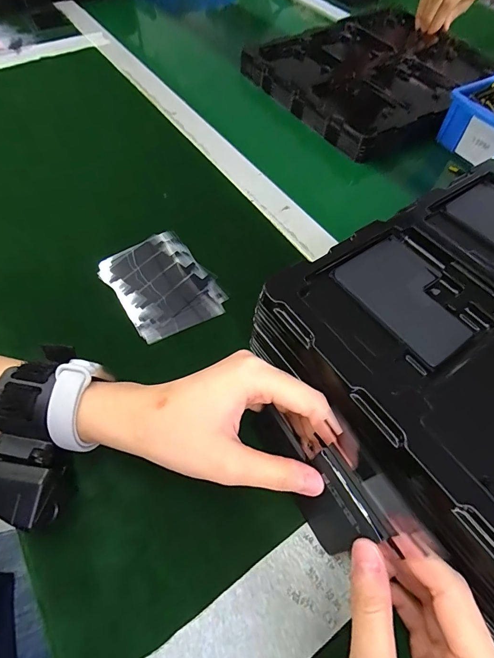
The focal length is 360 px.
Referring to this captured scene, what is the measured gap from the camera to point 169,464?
0.200m

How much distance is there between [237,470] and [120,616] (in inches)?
4.53

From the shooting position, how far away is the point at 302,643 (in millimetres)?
210

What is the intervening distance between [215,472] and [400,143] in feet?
1.665

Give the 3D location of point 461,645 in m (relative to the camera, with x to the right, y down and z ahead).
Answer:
(0.086, 0.126, 0.151)

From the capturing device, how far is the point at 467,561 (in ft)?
0.667

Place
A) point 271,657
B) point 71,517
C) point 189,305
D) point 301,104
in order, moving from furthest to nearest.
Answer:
point 301,104 → point 189,305 → point 71,517 → point 271,657

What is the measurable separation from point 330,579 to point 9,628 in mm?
285

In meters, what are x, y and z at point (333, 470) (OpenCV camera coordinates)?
(0.046, 0.076, 0.197)

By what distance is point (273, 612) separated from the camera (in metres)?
0.217

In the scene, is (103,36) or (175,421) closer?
(175,421)

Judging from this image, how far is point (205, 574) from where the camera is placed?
0.736ft

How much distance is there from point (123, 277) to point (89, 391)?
0.479ft

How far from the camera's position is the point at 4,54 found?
0.516 meters

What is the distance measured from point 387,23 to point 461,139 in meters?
0.366

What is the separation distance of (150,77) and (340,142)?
295 millimetres

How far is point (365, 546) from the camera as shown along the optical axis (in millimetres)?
183

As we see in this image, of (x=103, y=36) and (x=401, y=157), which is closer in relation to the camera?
(x=401, y=157)

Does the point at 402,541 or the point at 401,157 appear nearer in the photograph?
the point at 402,541

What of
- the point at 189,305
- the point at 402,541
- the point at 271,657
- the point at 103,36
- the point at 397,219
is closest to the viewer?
the point at 402,541

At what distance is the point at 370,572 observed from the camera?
17.4 cm

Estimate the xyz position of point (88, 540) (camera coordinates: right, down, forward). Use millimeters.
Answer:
(-100, 132, 230)

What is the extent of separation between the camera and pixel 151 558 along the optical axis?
0.226 metres
